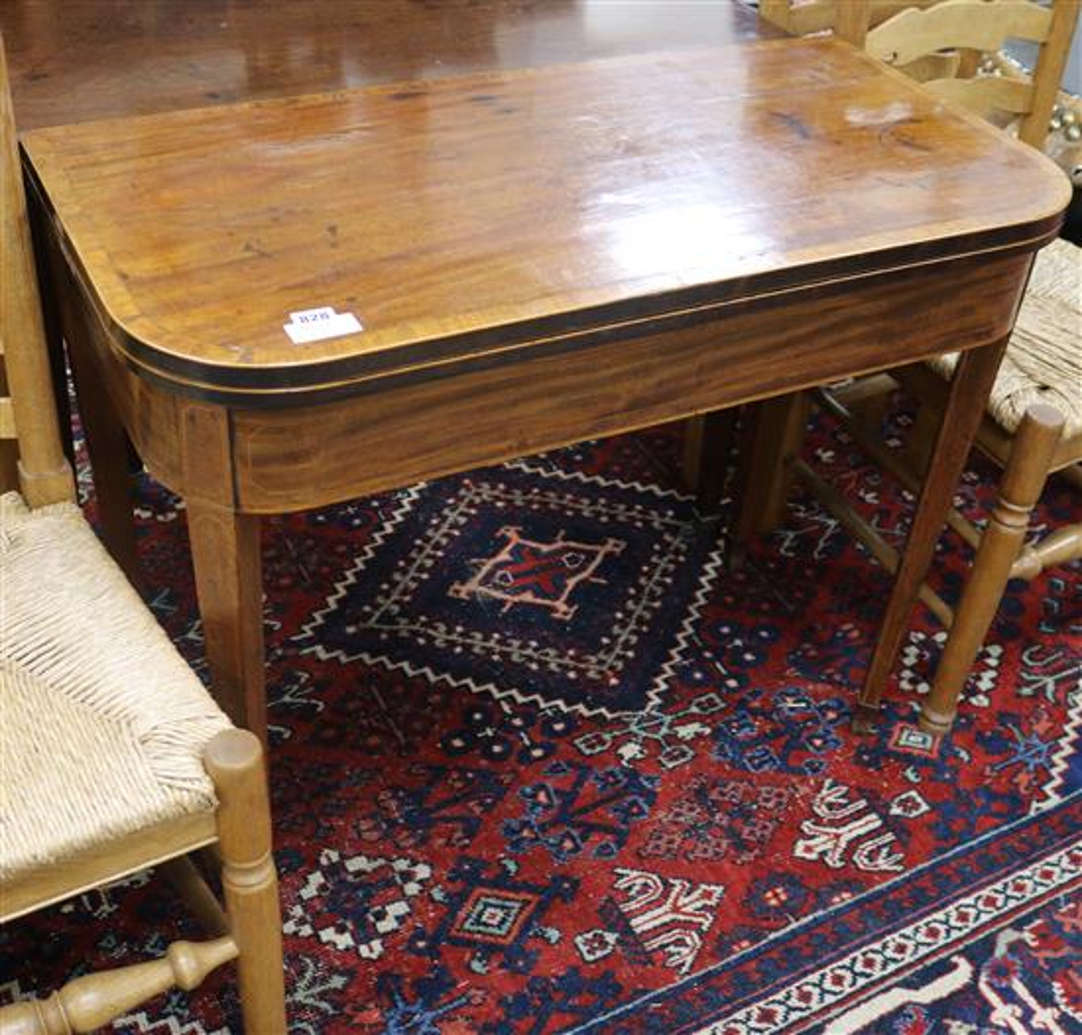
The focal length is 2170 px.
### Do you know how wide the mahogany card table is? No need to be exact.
About 1.0 meters

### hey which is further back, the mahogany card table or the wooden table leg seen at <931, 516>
The wooden table leg

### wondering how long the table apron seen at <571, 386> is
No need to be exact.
About 0.9 meters

